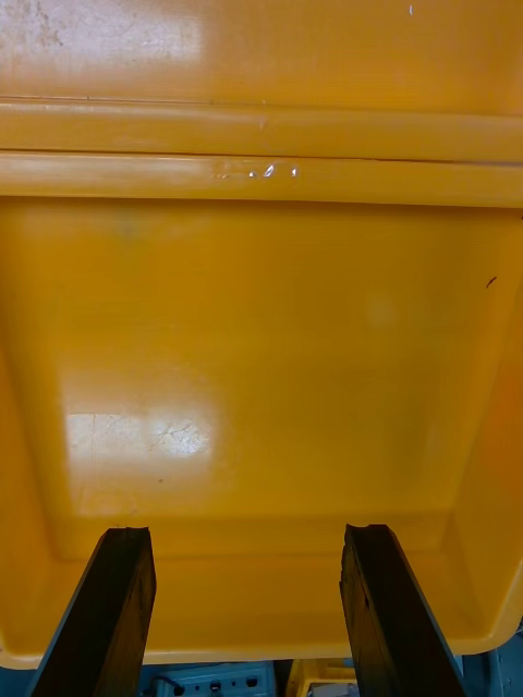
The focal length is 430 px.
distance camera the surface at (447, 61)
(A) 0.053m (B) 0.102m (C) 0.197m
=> C
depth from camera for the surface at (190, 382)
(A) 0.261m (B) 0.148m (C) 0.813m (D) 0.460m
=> A
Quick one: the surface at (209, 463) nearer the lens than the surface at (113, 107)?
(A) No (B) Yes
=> A
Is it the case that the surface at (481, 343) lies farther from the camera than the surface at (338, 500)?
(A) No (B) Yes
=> A
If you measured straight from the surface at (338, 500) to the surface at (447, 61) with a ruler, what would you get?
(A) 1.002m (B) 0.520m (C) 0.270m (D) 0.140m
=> C
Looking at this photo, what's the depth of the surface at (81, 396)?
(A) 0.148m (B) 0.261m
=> B
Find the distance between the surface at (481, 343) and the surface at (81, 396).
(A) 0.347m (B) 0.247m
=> B
